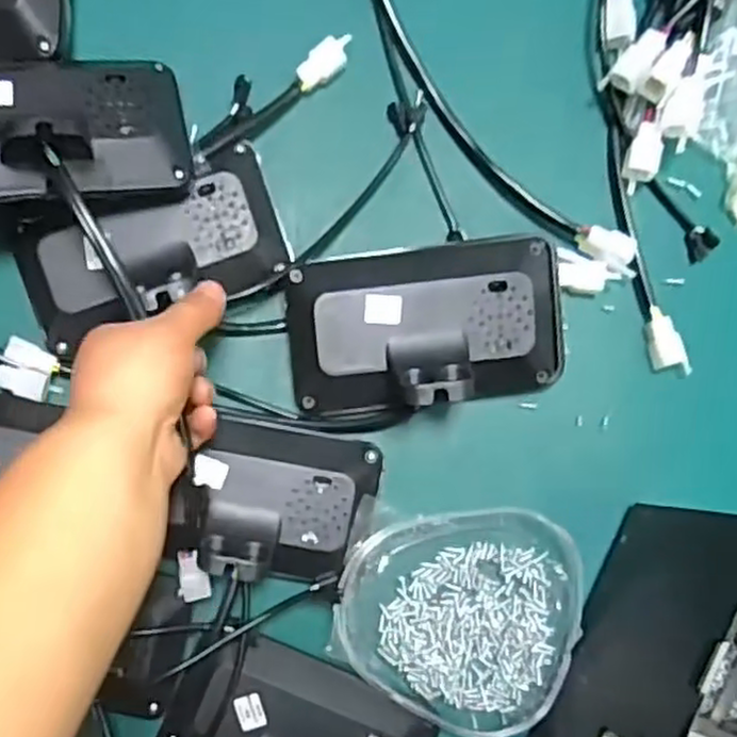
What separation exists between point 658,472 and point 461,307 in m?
0.172

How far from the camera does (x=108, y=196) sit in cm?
44.4

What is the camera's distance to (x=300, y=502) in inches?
17.74

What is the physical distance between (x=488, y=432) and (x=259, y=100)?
9.93 inches

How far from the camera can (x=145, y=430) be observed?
1.113 ft

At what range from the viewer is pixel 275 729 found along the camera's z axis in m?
0.430

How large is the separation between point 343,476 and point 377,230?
15.8cm

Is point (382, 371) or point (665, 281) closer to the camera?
point (382, 371)

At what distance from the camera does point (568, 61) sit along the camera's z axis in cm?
54.3

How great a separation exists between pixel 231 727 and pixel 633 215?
1.318 ft

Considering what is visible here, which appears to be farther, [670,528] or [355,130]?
[355,130]

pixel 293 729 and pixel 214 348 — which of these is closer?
pixel 293 729

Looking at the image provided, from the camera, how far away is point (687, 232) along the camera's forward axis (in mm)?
525

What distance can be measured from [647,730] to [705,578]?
0.080 m

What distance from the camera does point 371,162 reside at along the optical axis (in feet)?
1.665

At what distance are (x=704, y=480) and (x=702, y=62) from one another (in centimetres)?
25.0

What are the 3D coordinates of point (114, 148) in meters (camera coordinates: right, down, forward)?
(-0.144, -0.118, 0.438)

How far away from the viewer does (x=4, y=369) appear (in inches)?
17.68

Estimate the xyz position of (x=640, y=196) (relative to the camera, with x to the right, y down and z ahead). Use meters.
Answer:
(0.162, -0.097, 0.522)

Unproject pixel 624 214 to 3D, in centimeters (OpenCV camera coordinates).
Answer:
(15.3, -8.7, 52.3)

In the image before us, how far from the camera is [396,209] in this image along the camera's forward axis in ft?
1.677
